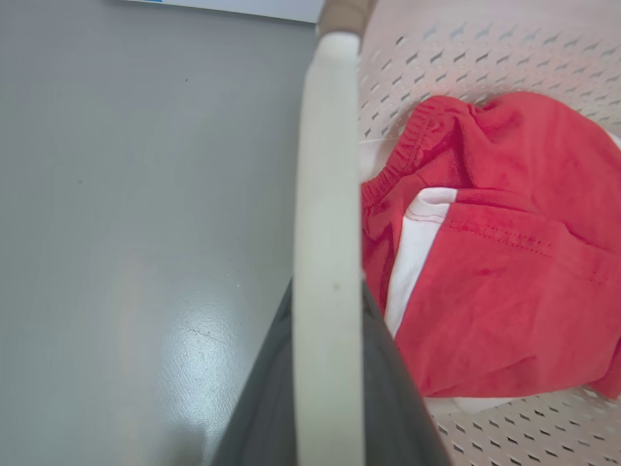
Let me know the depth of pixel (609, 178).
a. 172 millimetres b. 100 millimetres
a.

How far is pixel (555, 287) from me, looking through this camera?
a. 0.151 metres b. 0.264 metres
a.

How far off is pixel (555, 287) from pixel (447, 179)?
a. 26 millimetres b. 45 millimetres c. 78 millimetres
c.

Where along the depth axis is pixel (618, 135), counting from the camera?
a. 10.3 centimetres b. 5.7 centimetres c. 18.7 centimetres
c.

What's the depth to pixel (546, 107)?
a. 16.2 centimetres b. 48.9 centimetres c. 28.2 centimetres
a.

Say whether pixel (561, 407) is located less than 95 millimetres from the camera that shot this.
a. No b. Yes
a.

